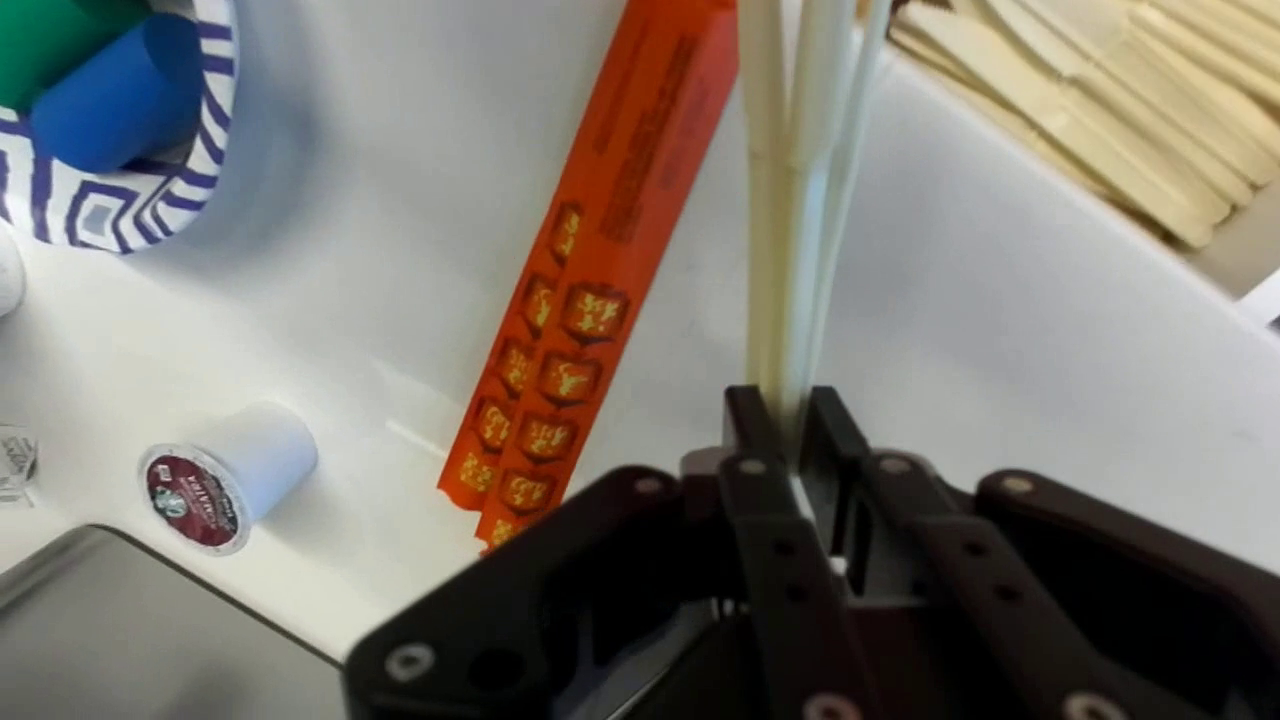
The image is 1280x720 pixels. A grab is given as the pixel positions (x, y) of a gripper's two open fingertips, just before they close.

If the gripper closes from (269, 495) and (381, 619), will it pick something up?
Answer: No

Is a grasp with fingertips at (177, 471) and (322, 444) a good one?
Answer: Yes

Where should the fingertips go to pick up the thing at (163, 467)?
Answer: [[186, 393], [307, 527]]

